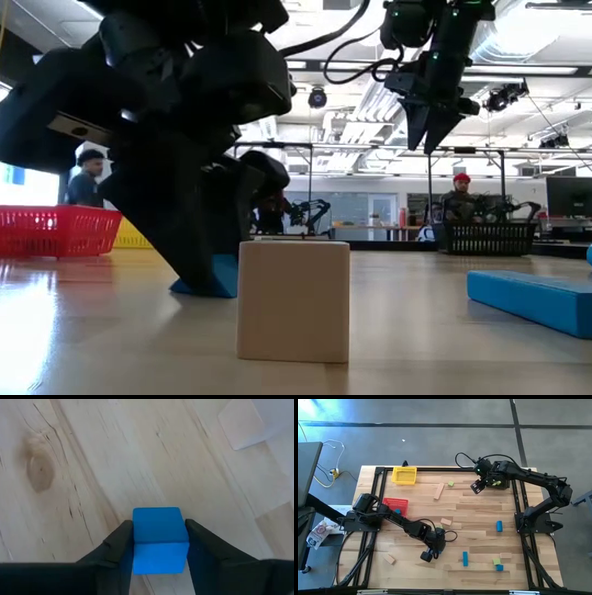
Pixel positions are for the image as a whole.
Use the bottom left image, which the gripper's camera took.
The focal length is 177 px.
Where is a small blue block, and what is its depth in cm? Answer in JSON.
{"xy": [157, 539], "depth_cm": 9.1}
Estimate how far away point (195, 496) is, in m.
0.12
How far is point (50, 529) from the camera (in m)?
0.11
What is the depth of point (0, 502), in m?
0.11
